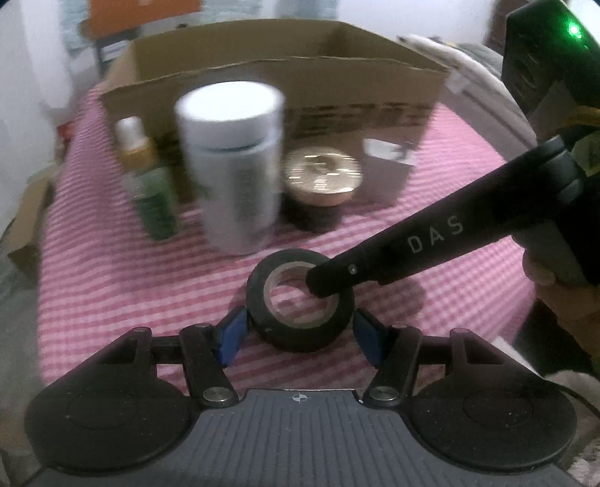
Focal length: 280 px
**Question:** Of the white plug adapter or the green dropper bottle seen at (x=150, y=195), which one would someone be wrong to call the one on the right in this photo?
**Answer:** the green dropper bottle

**Question:** Answer false or true: the green dropper bottle seen at (x=150, y=195) is to the right of the gold-lidded jar.
**Answer:** false

**Question:** Sliding the camera sideways to centre the pink checked cloth seen at (x=113, y=285), which way should it move, left or right?
**Answer:** left

**Question:** Which of the image's two halves, left or right, should you print if you want the part of the pink checked cloth seen at (x=113, y=285) in the print?
**Answer:** left

**Question:** In OpenGL-style texture coordinates with v = 0 at the bottom of the image, which has the greater v, the black tape roll or the green dropper bottle seen at (x=150, y=195)?
**Answer:** the green dropper bottle

